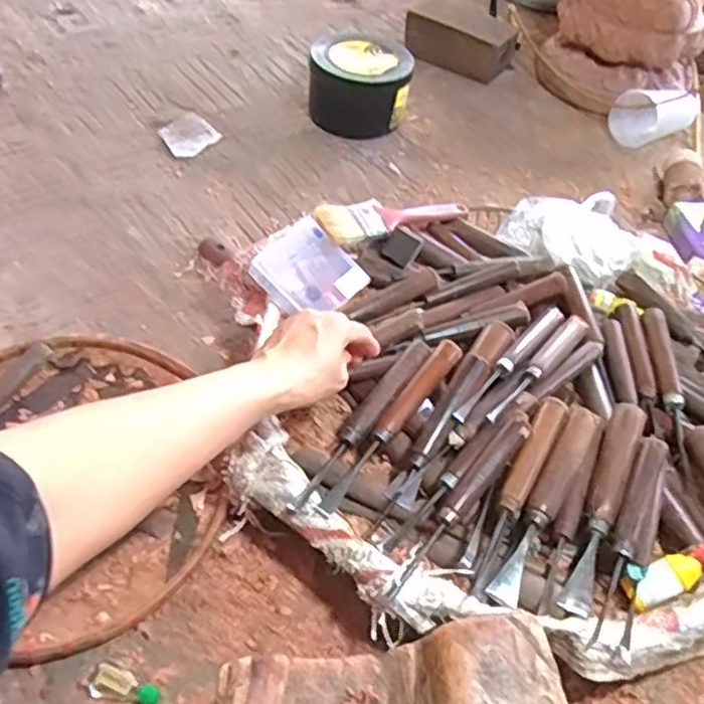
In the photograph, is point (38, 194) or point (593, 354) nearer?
point (593, 354)

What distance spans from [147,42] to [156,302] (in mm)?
598

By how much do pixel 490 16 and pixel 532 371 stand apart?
2.645 ft

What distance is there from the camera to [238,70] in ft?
3.564

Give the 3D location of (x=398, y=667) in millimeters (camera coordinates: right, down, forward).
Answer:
(30, 200, 437)

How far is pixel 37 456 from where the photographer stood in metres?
0.300

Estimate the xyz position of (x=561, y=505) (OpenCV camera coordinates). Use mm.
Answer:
(155, 113, 509)

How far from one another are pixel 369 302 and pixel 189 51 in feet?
2.237

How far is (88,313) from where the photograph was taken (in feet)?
2.401

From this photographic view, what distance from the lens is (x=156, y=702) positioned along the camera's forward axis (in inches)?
18.73

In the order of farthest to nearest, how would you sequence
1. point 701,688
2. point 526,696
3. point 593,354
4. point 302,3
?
point 302,3 > point 593,354 > point 701,688 > point 526,696

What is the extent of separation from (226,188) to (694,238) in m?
0.575

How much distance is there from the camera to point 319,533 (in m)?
0.499

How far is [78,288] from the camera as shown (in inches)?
29.75

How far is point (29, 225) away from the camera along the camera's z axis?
815mm

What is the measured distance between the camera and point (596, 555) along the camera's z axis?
0.494 metres

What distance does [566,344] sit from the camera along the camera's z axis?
24.35 inches

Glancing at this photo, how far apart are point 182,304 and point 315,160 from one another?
12.35 inches

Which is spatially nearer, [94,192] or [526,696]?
[526,696]

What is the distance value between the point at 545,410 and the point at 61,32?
1.029 m

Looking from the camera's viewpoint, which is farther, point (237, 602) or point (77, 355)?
point (77, 355)

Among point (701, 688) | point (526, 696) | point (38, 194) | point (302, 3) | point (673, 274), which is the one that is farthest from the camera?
point (302, 3)

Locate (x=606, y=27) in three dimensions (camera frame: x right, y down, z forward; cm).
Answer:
(36.6, -46.6, 99.1)
